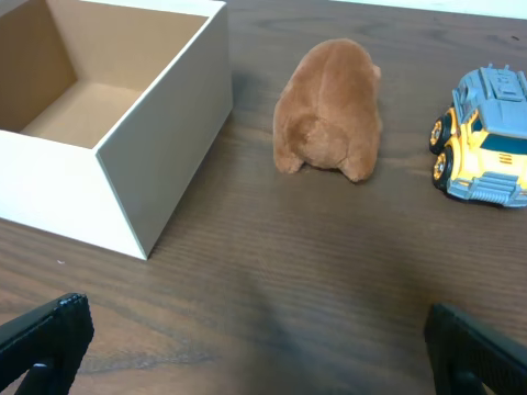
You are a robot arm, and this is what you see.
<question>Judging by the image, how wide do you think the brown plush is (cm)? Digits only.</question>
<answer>7.4</answer>
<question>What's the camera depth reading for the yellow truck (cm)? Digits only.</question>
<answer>23.8</answer>
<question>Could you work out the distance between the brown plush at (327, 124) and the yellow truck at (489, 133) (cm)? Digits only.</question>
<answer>10.7</answer>
